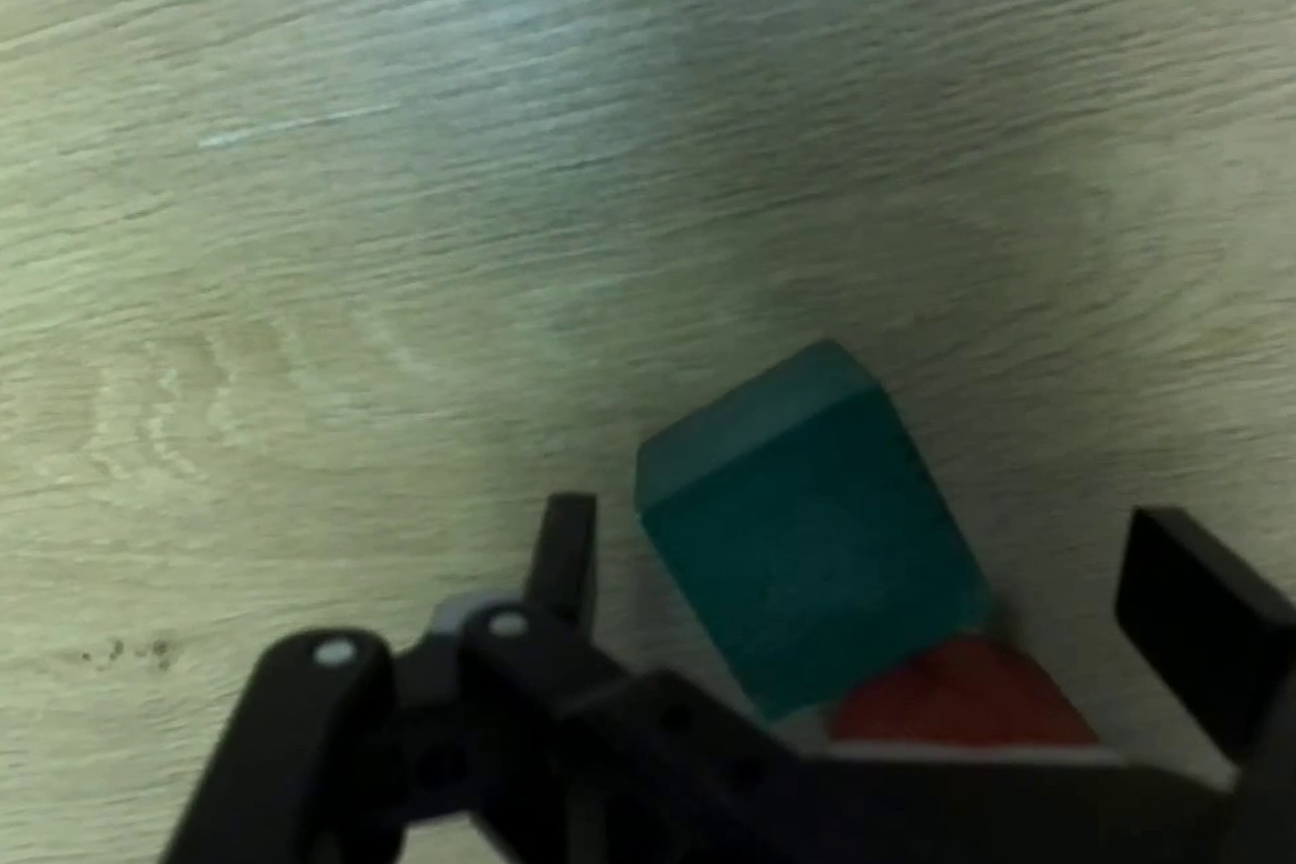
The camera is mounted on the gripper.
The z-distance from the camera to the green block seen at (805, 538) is 17.3 cm.
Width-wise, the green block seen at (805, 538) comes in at 4.8 cm.
